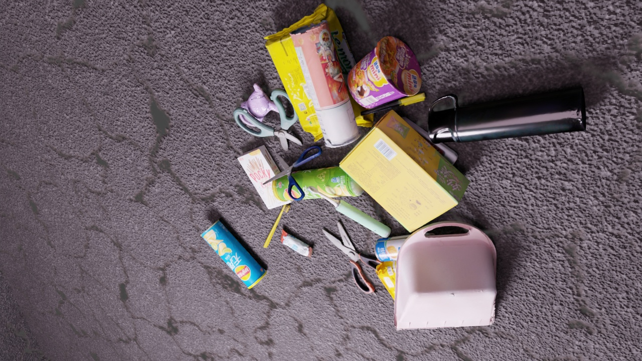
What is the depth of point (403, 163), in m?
0.87
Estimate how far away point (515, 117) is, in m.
0.74
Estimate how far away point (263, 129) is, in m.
1.01
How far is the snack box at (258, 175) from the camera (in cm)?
114.6
